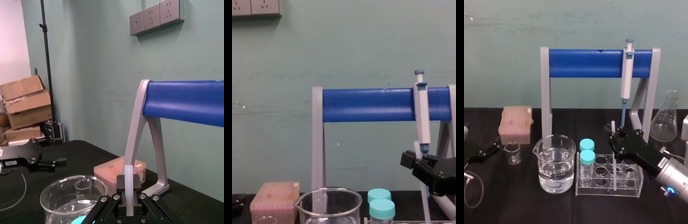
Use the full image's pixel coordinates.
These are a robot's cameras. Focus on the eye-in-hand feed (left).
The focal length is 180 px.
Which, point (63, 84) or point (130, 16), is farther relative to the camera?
point (63, 84)

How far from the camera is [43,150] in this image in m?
0.772

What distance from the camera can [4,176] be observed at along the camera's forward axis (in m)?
0.558

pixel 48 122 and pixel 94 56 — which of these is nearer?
pixel 94 56

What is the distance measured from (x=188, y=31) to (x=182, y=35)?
0.026 metres

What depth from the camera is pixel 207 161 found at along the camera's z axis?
684 millimetres

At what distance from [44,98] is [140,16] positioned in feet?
4.148

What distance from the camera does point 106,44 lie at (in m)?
1.081

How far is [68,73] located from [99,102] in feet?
1.622

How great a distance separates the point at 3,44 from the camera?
2.269m

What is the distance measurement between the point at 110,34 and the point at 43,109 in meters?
1.068

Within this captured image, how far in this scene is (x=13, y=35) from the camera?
2318 mm

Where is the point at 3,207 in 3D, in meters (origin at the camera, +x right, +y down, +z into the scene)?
(-0.248, 0.219, 0.417)

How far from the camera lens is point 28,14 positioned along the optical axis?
7.257ft

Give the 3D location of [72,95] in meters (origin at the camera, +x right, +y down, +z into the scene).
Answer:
(-0.334, -0.135, 1.556)

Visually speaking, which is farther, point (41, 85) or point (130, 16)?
point (41, 85)

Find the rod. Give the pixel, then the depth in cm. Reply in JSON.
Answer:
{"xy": [128, 179], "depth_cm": 15.1}

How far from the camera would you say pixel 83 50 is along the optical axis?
4.281 feet
